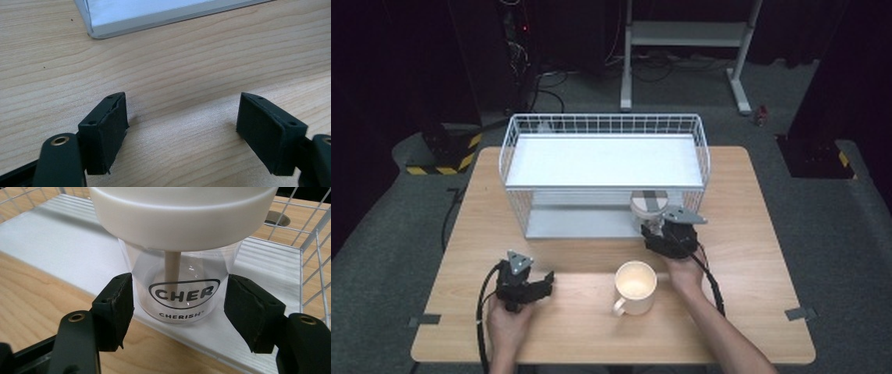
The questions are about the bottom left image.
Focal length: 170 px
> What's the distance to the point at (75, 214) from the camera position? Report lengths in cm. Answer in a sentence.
The depth of the point at (75, 214) is 25.9 centimeters.
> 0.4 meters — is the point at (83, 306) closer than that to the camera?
yes
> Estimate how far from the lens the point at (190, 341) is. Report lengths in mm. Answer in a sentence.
The point at (190, 341) lies at roughly 130 millimeters from the camera.
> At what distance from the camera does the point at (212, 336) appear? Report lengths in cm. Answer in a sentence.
The depth of the point at (212, 336) is 12.9 centimeters.
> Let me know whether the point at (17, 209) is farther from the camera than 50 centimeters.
no
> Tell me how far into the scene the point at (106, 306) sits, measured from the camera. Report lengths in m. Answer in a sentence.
Measured from the camera, the point at (106, 306) is 0.069 meters away.
